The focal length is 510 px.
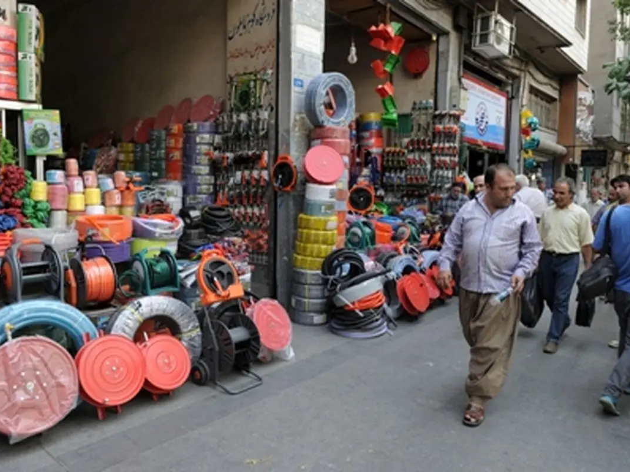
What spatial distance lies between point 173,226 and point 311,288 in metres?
1.71

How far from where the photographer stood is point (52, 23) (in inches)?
491

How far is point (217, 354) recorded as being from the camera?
4102 mm

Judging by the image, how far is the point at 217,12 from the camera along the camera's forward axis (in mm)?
7796

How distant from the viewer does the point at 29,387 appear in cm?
304

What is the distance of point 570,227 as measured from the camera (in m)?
5.22

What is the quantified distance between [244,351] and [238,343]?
106 mm

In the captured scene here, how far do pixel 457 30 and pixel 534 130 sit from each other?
503 centimetres

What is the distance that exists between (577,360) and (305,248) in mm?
3098

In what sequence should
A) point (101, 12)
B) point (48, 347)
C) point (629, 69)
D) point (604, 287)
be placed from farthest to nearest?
point (101, 12) → point (629, 69) → point (604, 287) → point (48, 347)

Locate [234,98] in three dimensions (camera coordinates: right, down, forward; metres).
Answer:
(-1.11, -1.89, 7.07)

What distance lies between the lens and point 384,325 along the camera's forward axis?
5.78 meters

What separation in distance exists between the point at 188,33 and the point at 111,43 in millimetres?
3114

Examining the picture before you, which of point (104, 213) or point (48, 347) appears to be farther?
point (104, 213)

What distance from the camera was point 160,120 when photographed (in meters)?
8.54

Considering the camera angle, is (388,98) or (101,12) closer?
(388,98)

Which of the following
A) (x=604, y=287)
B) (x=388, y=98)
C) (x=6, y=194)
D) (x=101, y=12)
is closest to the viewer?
(x=604, y=287)

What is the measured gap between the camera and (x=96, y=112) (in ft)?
36.2

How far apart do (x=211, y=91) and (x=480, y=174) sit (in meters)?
7.61

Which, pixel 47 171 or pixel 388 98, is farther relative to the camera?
pixel 388 98

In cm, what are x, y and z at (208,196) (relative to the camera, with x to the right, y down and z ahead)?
(-155, -58, 750)

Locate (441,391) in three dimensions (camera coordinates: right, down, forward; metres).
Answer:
(1.04, 1.28, 4.17)

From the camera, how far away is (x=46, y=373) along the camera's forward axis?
10.2ft
